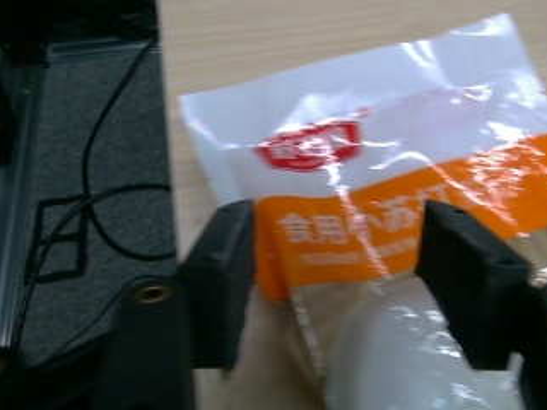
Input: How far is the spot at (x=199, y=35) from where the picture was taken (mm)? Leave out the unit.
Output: 233
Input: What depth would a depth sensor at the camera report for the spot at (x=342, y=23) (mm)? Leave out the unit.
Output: 234
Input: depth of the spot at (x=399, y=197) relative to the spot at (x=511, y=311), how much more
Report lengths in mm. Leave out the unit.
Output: 77
